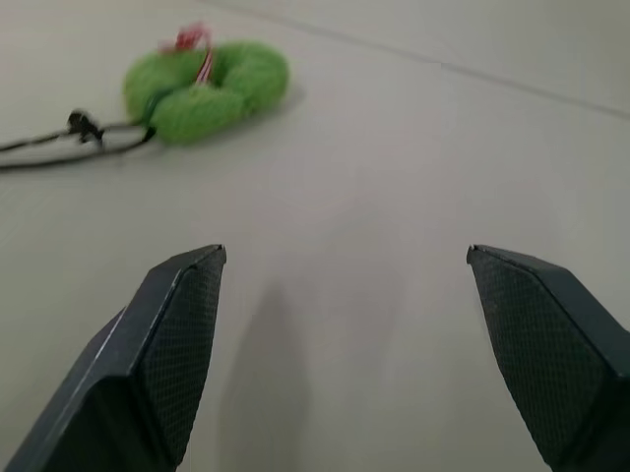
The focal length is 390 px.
From the lens, point column 196, row 77 is about 18.4 cm away.
By my estimate, the tag at column 208, row 88 is 17.3 cm from the camera.
Looking at point column 327, row 400 and point column 562, row 291, what sits nearer the lens is point column 562, row 291.
Checking point column 295, row 381 against point column 335, row 286, the farther from the camera turns out to be point column 335, row 286.
The range from the camera to point column 304, row 368 is 11.3 cm.
Measured from the camera, point column 346, row 319 is 12.5 cm away.
